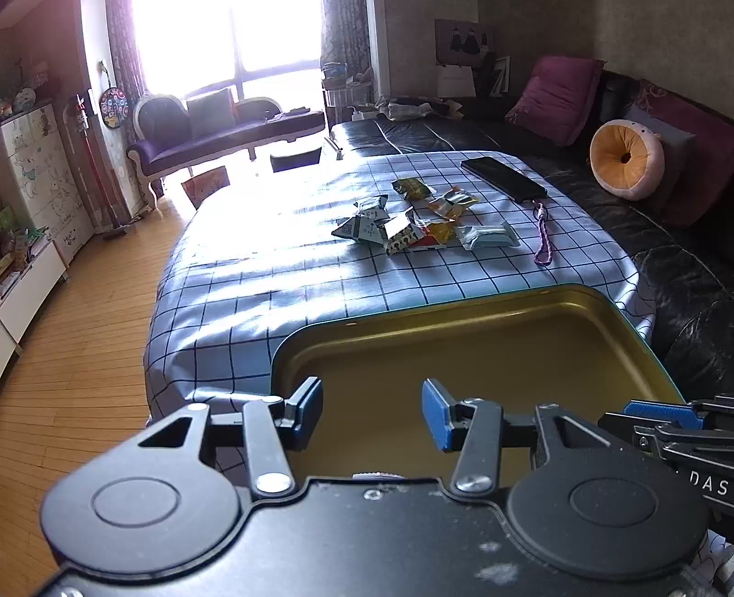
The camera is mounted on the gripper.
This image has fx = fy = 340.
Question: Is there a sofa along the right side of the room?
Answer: Yes, a dark, shiny sofa runs along the right side.

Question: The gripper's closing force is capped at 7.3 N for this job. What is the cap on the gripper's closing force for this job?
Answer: The closing force is capped at 7.3 N.

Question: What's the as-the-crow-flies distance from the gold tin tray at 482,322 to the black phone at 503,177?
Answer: 36.0 centimetres

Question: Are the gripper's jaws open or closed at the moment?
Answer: The jaws are open, with a clear gap between them.

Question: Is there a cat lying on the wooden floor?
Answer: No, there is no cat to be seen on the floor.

